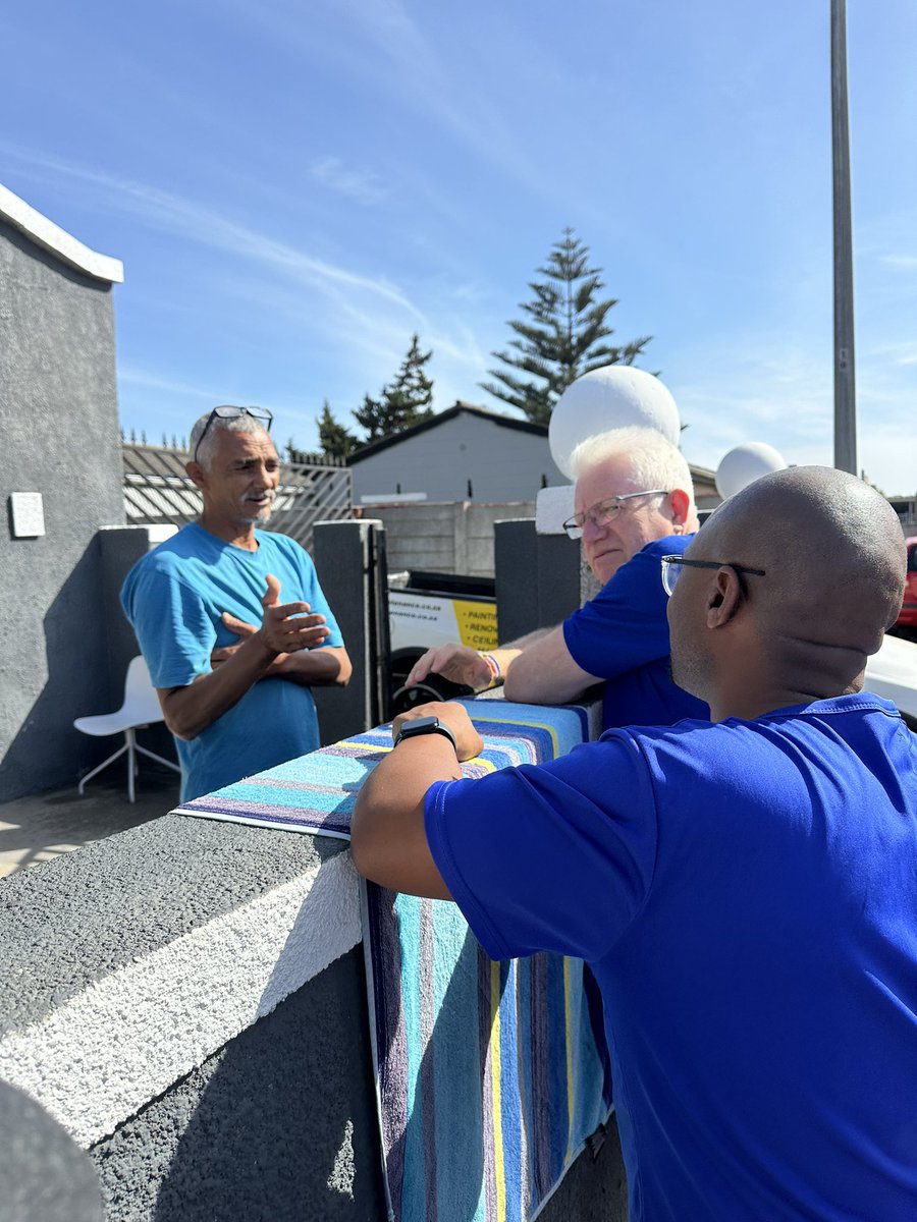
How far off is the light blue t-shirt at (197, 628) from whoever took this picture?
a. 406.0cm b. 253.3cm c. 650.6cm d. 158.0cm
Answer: b. 253.3cm
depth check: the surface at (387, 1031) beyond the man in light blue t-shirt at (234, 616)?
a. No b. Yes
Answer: a. No
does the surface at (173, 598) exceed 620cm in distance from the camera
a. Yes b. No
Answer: b. No
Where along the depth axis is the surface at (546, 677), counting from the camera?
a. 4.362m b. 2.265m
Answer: b. 2.265m
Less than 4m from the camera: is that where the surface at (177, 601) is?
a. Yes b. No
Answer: a. Yes
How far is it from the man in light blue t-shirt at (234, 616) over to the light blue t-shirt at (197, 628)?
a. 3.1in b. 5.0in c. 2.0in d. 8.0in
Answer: b. 5.0in
